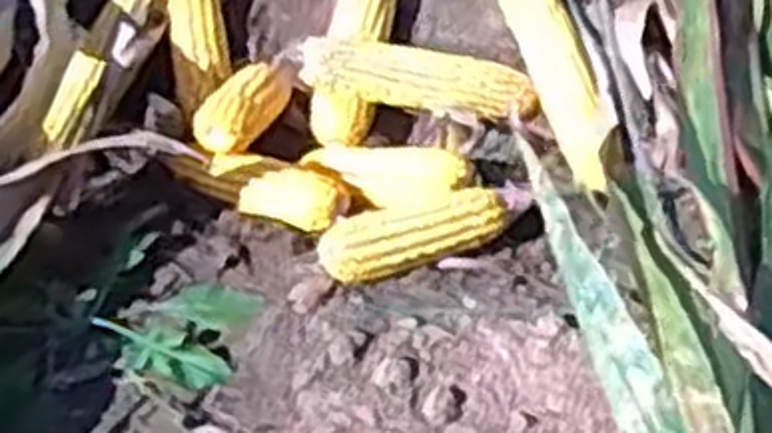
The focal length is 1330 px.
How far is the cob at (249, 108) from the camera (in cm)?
112.7
